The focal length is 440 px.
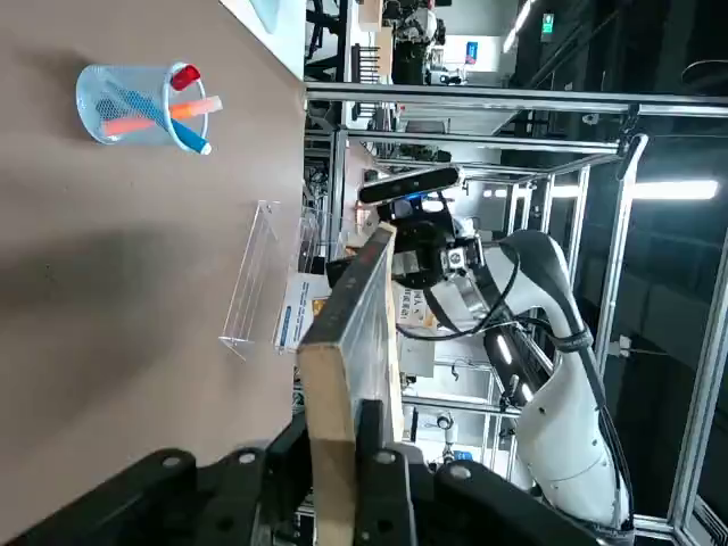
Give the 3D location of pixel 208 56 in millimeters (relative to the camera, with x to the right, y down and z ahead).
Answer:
(-248, -352, 690)

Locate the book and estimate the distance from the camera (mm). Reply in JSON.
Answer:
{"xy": [344, 364], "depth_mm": 108}

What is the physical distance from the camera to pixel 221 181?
0.770 metres

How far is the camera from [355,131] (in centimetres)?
191.6

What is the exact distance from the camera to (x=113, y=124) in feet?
1.538

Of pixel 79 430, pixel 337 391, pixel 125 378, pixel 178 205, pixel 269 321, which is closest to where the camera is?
pixel 337 391

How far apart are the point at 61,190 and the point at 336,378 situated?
453 mm

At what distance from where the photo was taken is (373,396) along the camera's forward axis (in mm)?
158

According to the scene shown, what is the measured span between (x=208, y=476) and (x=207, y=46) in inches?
29.28

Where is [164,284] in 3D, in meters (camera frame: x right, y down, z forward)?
(-0.288, 0.008, 0.628)

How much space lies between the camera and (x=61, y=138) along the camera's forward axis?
0.429m

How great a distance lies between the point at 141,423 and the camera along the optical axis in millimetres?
600

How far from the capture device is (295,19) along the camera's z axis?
1.088 m

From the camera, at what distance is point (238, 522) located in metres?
0.079

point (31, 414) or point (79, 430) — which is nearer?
point (31, 414)

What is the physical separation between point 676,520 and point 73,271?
1657 mm

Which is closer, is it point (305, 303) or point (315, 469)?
point (315, 469)

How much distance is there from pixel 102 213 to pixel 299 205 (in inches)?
31.07
